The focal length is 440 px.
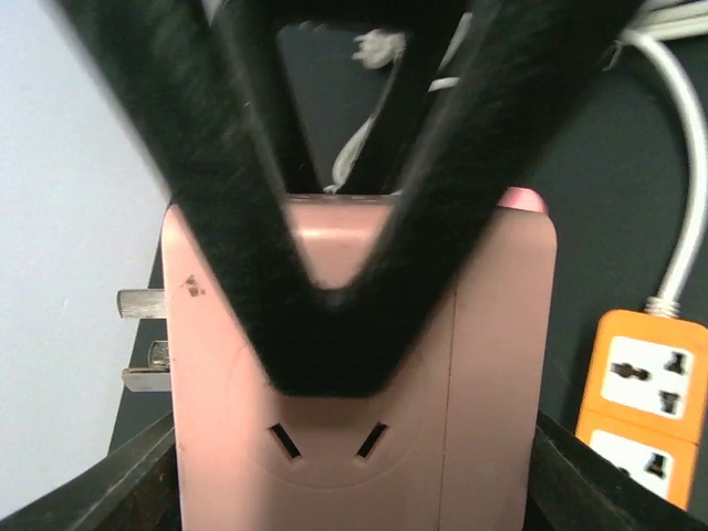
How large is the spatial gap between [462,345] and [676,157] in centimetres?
26.8

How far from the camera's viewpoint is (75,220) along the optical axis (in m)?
0.553

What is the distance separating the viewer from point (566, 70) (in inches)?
1.52

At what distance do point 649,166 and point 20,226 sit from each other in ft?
2.051

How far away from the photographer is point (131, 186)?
60.9cm

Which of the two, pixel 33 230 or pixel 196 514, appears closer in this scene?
pixel 196 514

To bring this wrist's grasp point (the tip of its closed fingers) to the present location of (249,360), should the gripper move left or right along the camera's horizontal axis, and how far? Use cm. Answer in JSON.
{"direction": "left", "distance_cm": 1.7}

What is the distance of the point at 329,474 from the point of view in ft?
0.239

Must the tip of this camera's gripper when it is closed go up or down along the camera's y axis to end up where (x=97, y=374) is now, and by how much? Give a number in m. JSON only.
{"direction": "down", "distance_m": 0.109}

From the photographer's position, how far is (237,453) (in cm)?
7.2

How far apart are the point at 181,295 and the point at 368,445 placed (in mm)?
39

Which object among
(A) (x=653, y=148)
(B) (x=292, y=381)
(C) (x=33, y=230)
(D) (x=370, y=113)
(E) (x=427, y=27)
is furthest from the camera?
(C) (x=33, y=230)

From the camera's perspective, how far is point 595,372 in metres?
0.228

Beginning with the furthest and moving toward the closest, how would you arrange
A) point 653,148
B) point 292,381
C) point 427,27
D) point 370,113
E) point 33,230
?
point 33,230, point 370,113, point 653,148, point 427,27, point 292,381

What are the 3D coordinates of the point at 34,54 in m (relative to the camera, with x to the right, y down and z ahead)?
(-0.386, -0.258, 0.517)

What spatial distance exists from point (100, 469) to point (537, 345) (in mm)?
70

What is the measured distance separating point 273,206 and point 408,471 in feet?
0.174

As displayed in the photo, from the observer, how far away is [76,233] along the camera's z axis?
0.554m

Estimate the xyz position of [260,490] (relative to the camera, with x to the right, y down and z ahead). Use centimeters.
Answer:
(-1.6, 3.8, 7.3)

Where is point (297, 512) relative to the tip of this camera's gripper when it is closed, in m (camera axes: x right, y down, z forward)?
(-0.011, 0.009, -0.022)

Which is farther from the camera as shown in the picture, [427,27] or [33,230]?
[33,230]

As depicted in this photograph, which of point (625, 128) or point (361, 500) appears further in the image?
point (625, 128)

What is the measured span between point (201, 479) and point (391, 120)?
9.3 centimetres

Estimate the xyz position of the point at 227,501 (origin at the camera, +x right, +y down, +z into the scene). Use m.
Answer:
(-0.022, 0.040, 0.073)

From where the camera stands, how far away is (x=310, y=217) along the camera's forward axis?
6.7 cm

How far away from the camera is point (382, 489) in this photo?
0.074 m

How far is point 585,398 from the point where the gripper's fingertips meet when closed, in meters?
0.183
